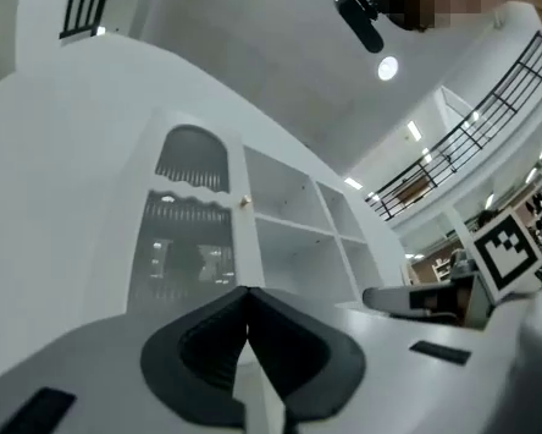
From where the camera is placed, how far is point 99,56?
699mm

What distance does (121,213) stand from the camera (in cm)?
25.5

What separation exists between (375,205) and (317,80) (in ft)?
12.152

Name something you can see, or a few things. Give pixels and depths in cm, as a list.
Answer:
- door (187, 217): 34.1 cm

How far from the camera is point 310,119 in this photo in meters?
4.661

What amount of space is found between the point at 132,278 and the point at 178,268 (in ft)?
0.254

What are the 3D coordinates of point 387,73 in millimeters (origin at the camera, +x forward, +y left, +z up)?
(3303, -2890, 3252)

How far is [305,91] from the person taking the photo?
3.997 meters

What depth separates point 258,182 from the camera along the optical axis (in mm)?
839

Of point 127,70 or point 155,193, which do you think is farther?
point 127,70

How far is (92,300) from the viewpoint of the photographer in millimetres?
175

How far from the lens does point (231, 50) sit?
2896mm

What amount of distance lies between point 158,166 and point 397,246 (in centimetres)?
278.6

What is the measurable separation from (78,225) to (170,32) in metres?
4.261

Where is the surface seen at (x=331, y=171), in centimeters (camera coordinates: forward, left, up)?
(207.4, -70.9, 51.3)

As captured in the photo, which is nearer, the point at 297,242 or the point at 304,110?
the point at 297,242

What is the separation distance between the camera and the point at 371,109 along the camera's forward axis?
429.3 centimetres

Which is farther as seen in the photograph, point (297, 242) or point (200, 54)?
point (200, 54)
